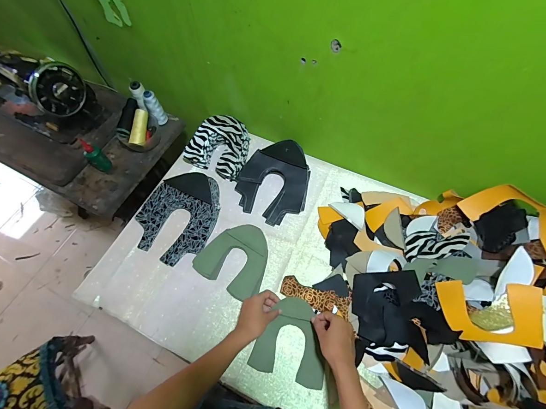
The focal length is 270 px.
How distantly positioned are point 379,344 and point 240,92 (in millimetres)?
673

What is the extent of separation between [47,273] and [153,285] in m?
1.21

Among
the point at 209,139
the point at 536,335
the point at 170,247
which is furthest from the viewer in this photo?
the point at 209,139

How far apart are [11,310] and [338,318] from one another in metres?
1.61

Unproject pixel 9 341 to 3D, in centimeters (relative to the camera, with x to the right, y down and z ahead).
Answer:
(-121.0, 63.1, 121.7)

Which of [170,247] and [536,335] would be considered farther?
[170,247]

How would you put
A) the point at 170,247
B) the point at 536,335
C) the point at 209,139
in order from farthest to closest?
the point at 209,139
the point at 170,247
the point at 536,335

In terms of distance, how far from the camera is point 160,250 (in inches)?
26.84

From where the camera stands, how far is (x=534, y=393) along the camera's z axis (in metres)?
0.49

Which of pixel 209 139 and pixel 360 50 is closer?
pixel 360 50

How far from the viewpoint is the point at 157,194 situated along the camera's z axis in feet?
2.28

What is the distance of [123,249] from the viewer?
26.42 inches

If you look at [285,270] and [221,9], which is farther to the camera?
[285,270]

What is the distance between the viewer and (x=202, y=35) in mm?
613

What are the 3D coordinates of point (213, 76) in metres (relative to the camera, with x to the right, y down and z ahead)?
(-0.159, -0.339, 0.710)

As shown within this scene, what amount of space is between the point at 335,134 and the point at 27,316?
5.297ft

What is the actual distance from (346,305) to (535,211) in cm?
43.7

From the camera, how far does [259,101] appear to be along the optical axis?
0.70 metres

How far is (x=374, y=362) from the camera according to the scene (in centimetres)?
56.7

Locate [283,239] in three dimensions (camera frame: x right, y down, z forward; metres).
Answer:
(0.027, 0.089, 0.692)

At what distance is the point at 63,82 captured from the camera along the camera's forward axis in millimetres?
699

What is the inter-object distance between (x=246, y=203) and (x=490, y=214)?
55.9cm

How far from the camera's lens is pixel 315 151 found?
77.3cm
